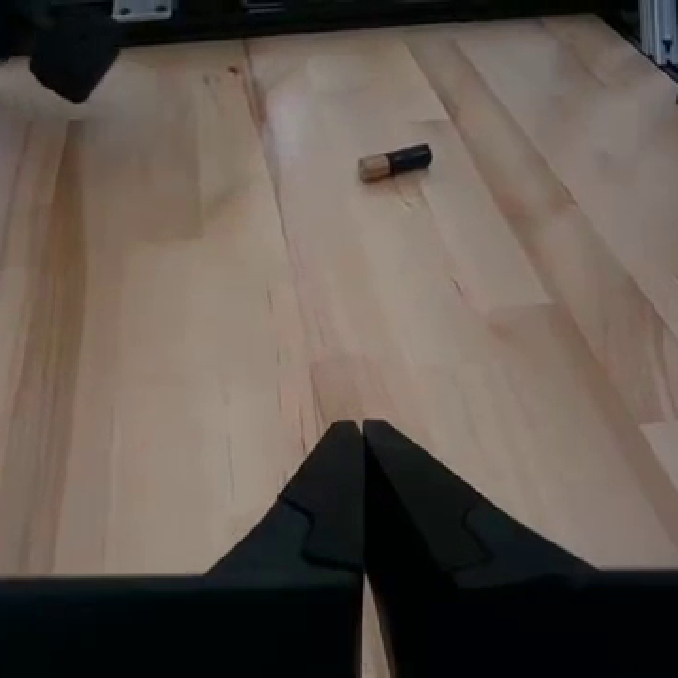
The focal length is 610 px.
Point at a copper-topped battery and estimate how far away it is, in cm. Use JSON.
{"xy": [409, 159], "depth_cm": 39.3}
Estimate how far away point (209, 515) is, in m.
0.245
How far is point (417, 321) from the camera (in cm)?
31.3
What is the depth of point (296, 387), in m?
0.286
